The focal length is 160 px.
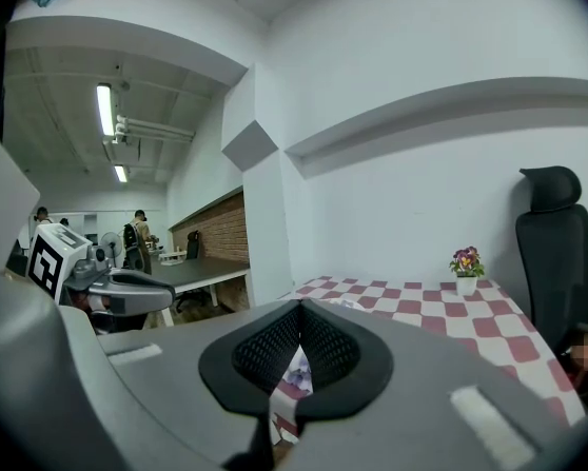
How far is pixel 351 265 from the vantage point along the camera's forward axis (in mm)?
781

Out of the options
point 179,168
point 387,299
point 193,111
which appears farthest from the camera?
point 179,168

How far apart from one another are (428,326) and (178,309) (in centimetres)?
283.6

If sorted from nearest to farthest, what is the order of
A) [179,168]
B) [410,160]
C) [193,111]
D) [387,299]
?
[387,299]
[410,160]
[193,111]
[179,168]

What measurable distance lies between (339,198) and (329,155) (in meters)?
0.253

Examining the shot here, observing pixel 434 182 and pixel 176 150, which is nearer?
pixel 434 182

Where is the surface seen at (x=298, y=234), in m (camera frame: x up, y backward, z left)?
(0.005, -0.865, -0.026)

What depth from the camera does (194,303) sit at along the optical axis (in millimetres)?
2288

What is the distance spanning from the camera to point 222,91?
1454mm

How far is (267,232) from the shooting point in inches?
36.55

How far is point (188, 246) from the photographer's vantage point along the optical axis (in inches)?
98.16

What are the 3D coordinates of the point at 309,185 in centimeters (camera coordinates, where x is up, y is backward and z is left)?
(29.2, -90.7, -9.0)

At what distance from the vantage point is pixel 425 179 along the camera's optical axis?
1.699 feet

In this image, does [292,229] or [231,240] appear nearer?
[292,229]

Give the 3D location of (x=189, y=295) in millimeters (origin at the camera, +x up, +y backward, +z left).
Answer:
(-976, -2236, 1659)

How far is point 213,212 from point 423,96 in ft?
7.382

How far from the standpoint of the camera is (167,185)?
427.3 cm

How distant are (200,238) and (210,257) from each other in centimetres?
56.5

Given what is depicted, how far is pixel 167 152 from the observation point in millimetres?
2871

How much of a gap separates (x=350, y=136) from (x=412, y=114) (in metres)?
0.317

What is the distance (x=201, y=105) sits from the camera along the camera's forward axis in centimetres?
184.2

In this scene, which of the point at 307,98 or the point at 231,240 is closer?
the point at 307,98

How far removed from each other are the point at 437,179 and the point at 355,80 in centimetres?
55.9
